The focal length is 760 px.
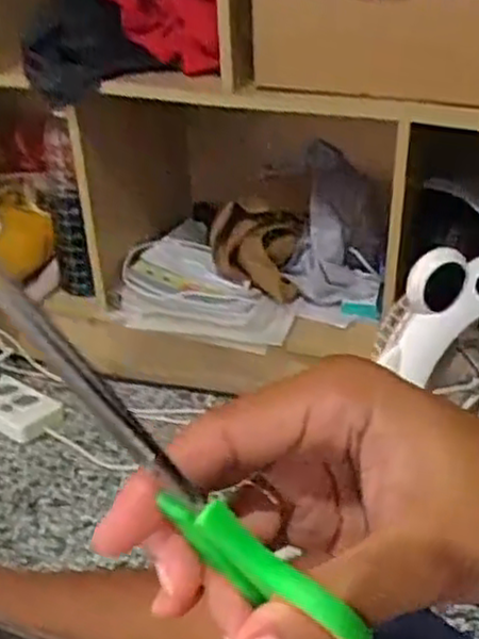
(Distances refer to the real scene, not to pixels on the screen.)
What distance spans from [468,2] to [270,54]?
257 millimetres

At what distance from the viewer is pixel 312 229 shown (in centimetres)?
101.5

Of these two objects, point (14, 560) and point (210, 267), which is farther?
point (210, 267)

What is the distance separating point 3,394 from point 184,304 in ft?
0.882

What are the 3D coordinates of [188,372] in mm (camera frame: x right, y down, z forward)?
(-68, 74, 1042)

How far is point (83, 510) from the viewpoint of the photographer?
0.854 m

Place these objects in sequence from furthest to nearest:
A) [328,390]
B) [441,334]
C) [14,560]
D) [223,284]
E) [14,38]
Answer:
[223,284] > [14,38] > [14,560] > [441,334] > [328,390]

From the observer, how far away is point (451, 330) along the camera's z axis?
0.655 m

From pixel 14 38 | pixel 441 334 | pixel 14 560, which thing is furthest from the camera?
pixel 14 38

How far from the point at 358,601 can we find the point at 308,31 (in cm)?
76.9

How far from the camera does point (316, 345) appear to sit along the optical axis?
0.963m

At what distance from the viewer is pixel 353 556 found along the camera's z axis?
200 millimetres

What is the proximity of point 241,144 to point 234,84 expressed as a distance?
248 millimetres

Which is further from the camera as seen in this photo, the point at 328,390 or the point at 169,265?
the point at 169,265

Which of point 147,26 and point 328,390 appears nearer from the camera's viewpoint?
point 328,390

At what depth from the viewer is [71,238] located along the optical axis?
1062 millimetres

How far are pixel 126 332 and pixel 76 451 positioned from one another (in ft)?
0.575

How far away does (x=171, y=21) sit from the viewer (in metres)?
0.936

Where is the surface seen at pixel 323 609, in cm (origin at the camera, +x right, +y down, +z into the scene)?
(2.2, 7.6, 18.9)

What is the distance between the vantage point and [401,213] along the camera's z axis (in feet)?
2.920

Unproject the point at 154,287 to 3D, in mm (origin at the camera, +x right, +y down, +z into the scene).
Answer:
(-114, -41, 1061)

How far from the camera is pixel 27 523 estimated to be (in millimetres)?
842

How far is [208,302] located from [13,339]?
0.952ft
